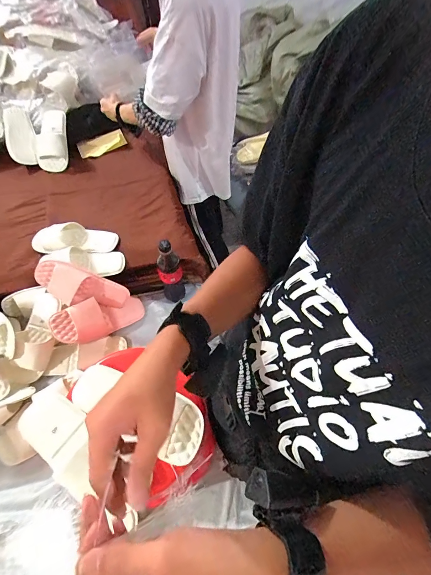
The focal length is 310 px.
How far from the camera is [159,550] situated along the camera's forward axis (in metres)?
0.232

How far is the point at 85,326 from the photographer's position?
0.814m

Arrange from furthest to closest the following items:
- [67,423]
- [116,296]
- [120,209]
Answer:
[120,209] → [116,296] → [67,423]

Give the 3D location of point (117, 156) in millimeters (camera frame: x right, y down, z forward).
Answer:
(-355, -476, 1135)

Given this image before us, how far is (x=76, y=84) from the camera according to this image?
116.6 cm

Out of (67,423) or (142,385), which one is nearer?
(142,385)

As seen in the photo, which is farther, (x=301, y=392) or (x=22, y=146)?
(x=22, y=146)

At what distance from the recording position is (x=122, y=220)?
0.938m

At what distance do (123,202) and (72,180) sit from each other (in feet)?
0.707

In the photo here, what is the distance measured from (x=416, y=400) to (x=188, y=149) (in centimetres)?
99.4

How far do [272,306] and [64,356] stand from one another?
2.286 feet

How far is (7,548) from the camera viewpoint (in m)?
0.624

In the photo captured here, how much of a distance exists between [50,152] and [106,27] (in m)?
0.808

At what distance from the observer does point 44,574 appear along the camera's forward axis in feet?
2.021

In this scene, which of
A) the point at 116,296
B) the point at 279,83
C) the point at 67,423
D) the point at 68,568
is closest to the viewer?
the point at 67,423

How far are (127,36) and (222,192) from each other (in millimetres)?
794

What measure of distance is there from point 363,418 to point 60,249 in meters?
0.840

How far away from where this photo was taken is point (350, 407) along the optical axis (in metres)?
0.286

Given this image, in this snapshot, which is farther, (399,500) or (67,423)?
(67,423)

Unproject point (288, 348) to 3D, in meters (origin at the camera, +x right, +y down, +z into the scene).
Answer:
(0.083, 0.070, 0.356)

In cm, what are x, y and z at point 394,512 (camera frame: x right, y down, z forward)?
(16.9, 21.2, 29.4)

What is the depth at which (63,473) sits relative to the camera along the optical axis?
0.461 metres

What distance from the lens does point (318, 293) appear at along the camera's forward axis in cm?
29.4
